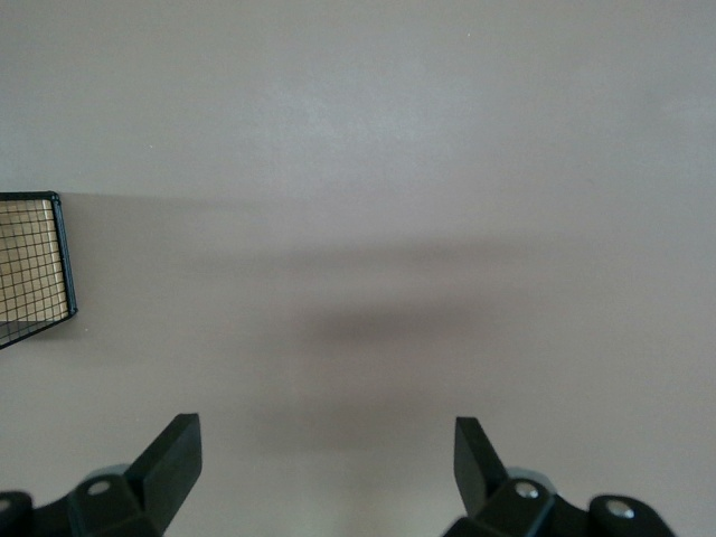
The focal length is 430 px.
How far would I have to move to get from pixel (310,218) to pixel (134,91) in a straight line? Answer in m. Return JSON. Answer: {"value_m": 0.249}
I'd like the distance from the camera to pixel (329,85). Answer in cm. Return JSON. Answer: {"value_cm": 49.2}
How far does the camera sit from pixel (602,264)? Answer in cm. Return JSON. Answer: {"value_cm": 53.0}
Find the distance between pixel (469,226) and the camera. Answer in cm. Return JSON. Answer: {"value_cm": 52.3}
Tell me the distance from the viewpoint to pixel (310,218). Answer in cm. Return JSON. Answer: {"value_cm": 52.4}
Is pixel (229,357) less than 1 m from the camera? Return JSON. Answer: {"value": true}
